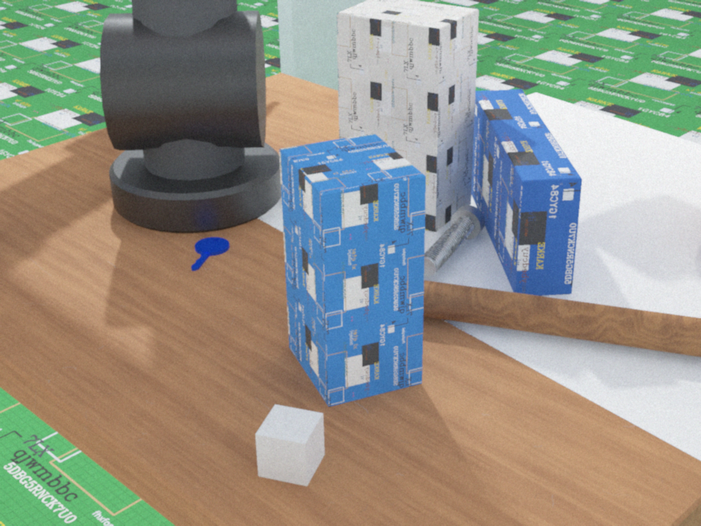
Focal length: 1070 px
**Question:** What distance is the key at (209, 250) from the camera at?
**Answer:** approximately 82.3 centimetres

**Question:** Say the depth of the bolt at (453, 237).
**Answer:** approximately 80.0 centimetres

**Question:** Looking at this photo, what's the depth of the box at (525, 193)?
**Answer:** approximately 71.8 centimetres

**Question:** Tell me how far into the scene the spot at (482, 88) sits, measured from the camera.
**Answer:** approximately 335.3 centimetres

**Question:** Quick sanity check: the spot at (466, 139) more than 50 centimetres out from the camera?
**Answer:** yes

**Question:** Estimate how far from the lens the spot at (350, 207) is.
**Answer:** approximately 58.8 centimetres

**Question:** So how far away from us is the spot at (246, 164) in this picture?
**Answer:** approximately 88.8 centimetres

**Question:** For this image, is the spot at (539, 191) less than 100 centimetres away from the camera?
**Answer:** yes

